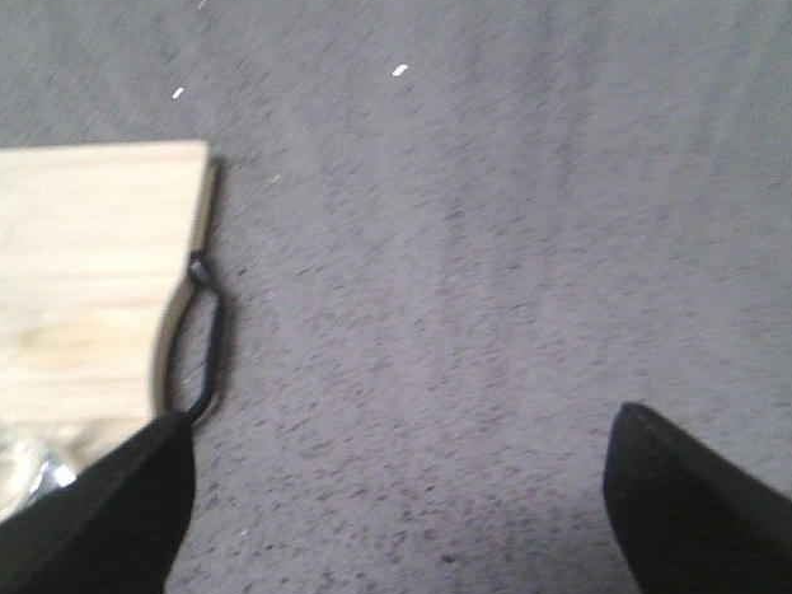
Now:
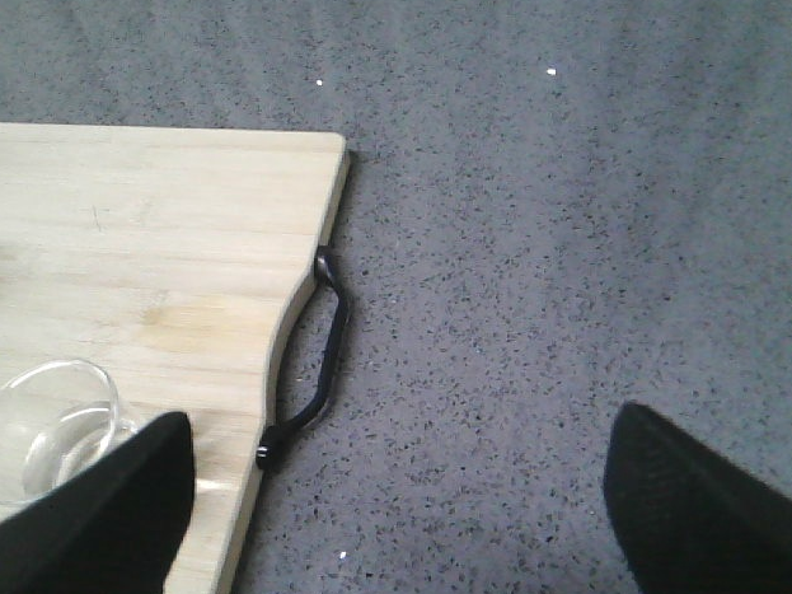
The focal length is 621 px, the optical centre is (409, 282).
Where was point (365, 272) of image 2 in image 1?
[241, 272]
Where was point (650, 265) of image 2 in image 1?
[498, 238]
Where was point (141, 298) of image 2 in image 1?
[14, 322]
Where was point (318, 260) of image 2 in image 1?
[193, 265]
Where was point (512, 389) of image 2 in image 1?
[388, 363]
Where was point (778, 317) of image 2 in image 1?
[604, 271]
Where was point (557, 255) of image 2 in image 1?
[418, 238]
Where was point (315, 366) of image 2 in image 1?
[200, 366]
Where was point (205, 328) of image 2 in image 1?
[84, 344]
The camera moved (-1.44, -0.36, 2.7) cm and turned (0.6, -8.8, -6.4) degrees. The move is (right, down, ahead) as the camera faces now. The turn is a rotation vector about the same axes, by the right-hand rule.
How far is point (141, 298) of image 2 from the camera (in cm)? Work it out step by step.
In image 1: (14, 322)
Lens distortion: small
With the camera's turn undone = (14, 322) rotated by (-0.6, 8.8, 6.4) degrees = (135, 289)
Parallax in y = 289 - 298 = -9 px, too small to triangulate
Depth by eye ≈ 30.2 cm
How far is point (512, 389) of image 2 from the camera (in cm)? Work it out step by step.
In image 1: (388, 363)
Lens distortion: small
With the camera's turn undone = (388, 363) rotated by (-0.6, 8.8, 6.4) degrees = (474, 373)
Parallax in x = 474 - 512 = -38 px
Pixels from centre = 474 - 409 = 65 px
Depth = (focal length × move right - pixels from centre × move ahead) / parallax = (621 × (-1.44) - 65 × 2.7) / (-38) = (-894.24 - 175.5) / (-38) = -1069.74 / (-38) = 28.2 cm
